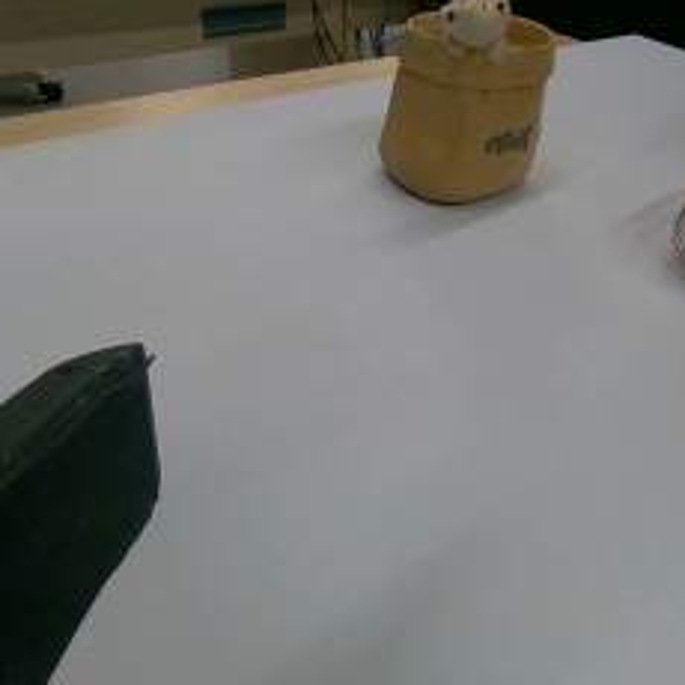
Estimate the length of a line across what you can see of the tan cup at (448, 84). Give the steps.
True size ≈ 7.4 cm
Opposite edges: (397, 73), (543, 105)
Size in pixels = √((543 - 397)² + (105 - 73)²) = 149 px
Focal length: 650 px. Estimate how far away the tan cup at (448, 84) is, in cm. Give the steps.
Distance = focal length × true size / size in pixels = 650 × 7.4 / 149 = 32.3 cm
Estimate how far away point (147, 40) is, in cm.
136.9
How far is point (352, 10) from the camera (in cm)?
161.7
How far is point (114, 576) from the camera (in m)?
0.16
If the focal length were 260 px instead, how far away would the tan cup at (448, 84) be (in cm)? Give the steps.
Distance = focal length × true size / size in pixels = 260 × 7.4 / 149 = 12.9 cm
